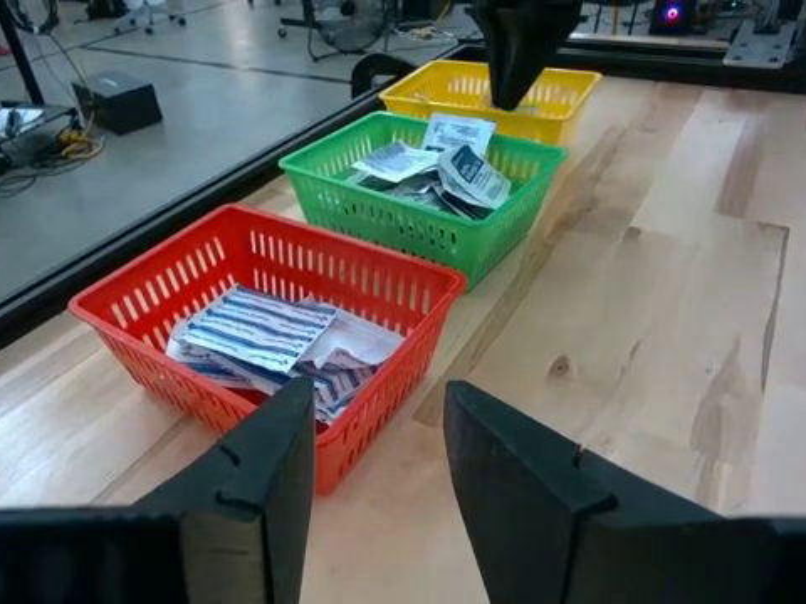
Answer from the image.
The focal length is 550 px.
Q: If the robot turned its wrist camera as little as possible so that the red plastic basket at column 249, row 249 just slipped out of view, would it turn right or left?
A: Right.
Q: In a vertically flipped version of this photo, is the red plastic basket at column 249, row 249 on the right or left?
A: Left.
